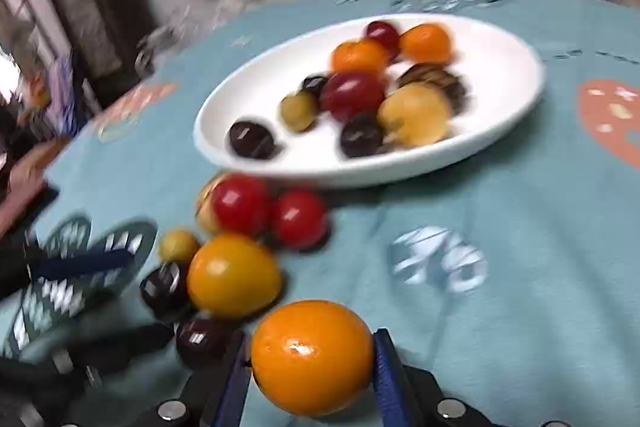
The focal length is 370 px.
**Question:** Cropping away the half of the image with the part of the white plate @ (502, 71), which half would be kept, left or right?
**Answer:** left

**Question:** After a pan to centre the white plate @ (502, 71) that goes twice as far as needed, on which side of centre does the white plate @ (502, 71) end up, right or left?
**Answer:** left

